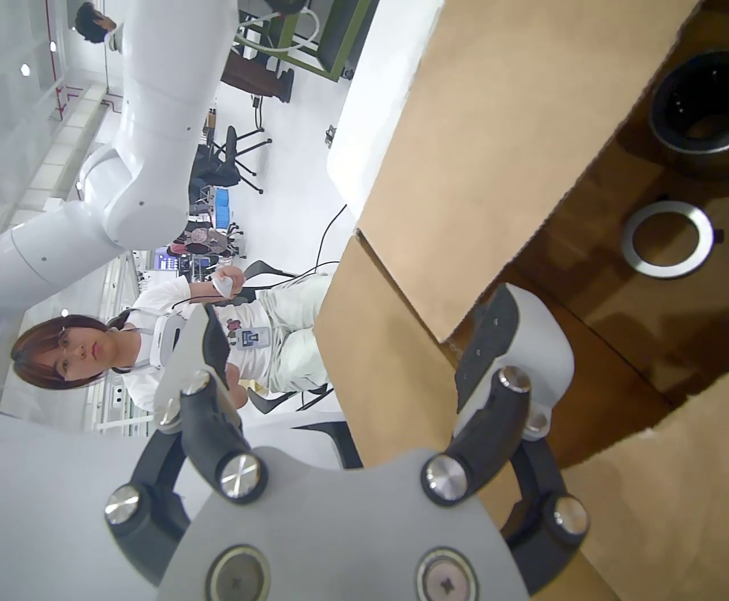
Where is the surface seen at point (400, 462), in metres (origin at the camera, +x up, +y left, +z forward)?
(-0.038, -0.010, 0.058)

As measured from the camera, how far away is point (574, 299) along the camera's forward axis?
21.2cm

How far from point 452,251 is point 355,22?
1683mm

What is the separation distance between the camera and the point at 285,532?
0.160ft

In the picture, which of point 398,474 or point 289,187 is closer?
point 398,474

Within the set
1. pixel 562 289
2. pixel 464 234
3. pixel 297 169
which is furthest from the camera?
pixel 297 169

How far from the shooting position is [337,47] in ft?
4.307

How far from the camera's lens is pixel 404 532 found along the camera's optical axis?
4.9 centimetres

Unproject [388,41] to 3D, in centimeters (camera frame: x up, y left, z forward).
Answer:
(38.2, -5.4, 39.3)

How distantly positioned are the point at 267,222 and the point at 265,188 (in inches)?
14.64

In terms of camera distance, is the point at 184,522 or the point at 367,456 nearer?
the point at 184,522

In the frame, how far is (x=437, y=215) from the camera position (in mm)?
136

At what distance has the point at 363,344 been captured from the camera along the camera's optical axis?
0.651ft

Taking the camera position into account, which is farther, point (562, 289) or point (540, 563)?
point (562, 289)

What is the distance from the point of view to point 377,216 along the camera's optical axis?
0.176m

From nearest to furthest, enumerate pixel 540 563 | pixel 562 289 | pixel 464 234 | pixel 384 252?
pixel 540 563
pixel 464 234
pixel 384 252
pixel 562 289

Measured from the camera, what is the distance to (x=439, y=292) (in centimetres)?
13.8

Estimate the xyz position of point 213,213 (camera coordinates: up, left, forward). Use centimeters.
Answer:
(108.7, 201.3, 384.7)

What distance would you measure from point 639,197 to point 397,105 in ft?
1.086

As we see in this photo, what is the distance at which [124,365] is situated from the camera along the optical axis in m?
0.737

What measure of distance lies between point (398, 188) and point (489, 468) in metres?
0.141

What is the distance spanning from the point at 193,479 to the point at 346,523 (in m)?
0.347
